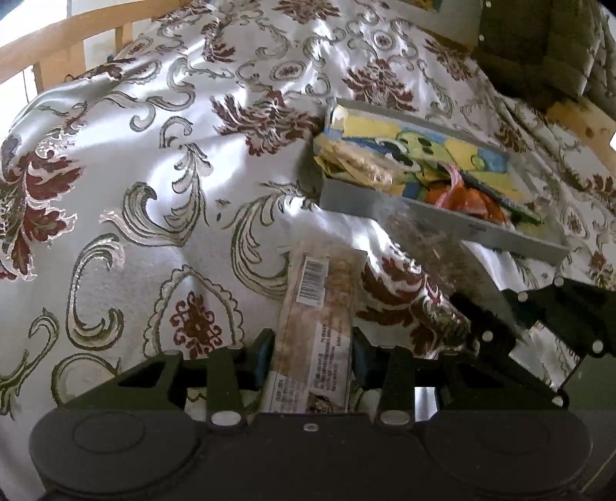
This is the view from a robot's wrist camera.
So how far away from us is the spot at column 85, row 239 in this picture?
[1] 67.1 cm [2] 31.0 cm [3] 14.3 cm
[3]
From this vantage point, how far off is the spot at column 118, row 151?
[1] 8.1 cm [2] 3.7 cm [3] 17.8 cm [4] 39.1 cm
[3]
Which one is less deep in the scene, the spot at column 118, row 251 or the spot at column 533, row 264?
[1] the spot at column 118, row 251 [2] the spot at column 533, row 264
[1]
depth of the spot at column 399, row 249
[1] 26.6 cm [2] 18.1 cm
[1]
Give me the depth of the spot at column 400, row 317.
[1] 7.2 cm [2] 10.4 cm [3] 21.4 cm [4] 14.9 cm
[3]
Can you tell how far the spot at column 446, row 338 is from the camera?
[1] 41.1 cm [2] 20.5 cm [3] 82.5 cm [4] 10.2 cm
[2]
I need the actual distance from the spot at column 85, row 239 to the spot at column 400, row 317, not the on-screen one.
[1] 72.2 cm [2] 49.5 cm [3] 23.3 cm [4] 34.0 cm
[3]
